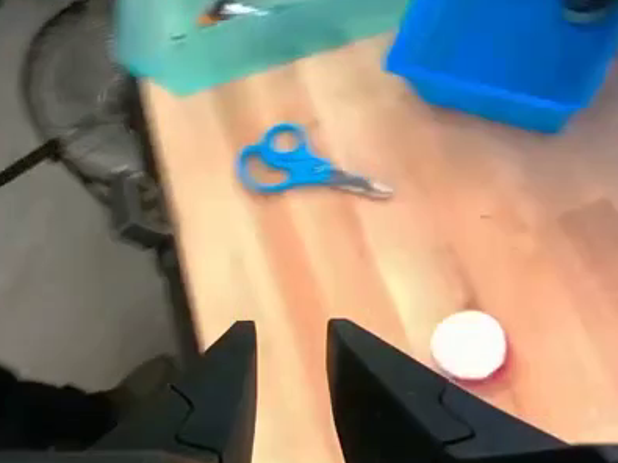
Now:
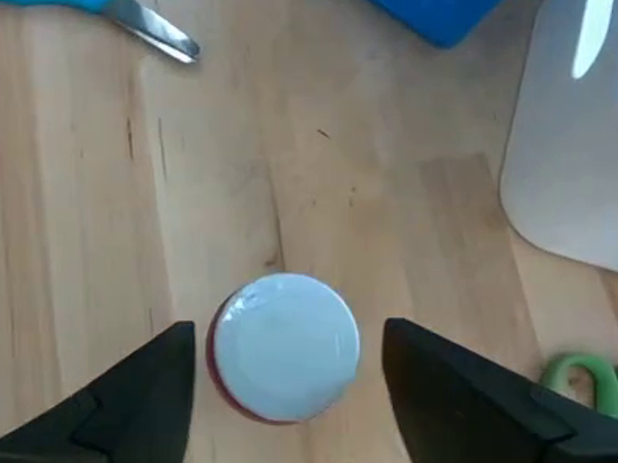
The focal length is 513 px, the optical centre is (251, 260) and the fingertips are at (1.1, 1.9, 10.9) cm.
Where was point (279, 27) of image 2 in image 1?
[436, 156]
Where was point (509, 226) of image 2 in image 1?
out of view
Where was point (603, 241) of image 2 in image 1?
out of view
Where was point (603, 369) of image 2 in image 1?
out of view
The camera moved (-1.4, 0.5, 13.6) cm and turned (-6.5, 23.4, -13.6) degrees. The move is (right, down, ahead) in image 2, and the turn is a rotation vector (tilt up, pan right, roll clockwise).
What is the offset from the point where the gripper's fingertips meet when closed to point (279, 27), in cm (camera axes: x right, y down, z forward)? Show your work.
Match in image 1: (436, 156)
Lens distortion: small
Corrected for the turn = (436, 156) rotated by (6.5, -23.4, 13.6) degrees = (247, 123)
Parallax in y = 123 - 27 = 96 px
Pixels from centre = 123 - 260 = -137 px
Depth = (focal length * move down - pixels from centre * move ahead) / parallax = (513 * 0.5 - (-137) * 13.6) / 96 = (256.5 - (-1863.2)) / 96 = 2119.7 / 96 = 22.1 cm
Right of the camera = (x - centre x) * depth / focal length = (279 - 251) * 22.1 / 513 = 1.2 cm
Down from the camera = (y - centre y) * depth / focal length = (27 - 260) * 22.1 / 513 = -10.0 cm
Offset = (right, down, depth) - fingertips = (1.2, -10.0, 22.1) - (1.1, 1.9, 10.9) = (0.1, -11.9, 11.2) cm
If I closed now, would that point be between the fingertips? no
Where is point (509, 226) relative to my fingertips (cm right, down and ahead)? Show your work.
Match in image 1: out of view, so can't triangulate
Estimated depth ~ 20.1 cm
Right of the camera = (x - centre x) * depth / focal length = (509 - 251) * 20.1 / 513 = 10.1 cm
Down from the camera = (y - centre y) * depth / focal length = (226 - 260) * 20.1 / 513 = -1.3 cm
Offset = (right, down, depth) - fingertips = (10.1, -1.3, 20.1) - (1.1, 1.9, 10.9) = (9.0, -3.2, 9.2) cm
If I closed now, would that point be between the fingertips? no
